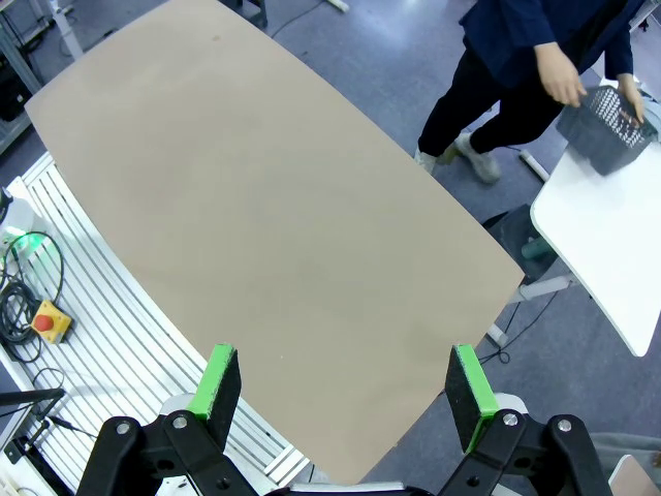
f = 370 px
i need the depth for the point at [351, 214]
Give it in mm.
743
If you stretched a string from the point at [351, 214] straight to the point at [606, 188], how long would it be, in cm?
82.3
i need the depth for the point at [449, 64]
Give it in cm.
207.6
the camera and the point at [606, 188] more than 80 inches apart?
No
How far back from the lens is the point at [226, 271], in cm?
67.7
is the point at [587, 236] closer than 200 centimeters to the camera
Yes
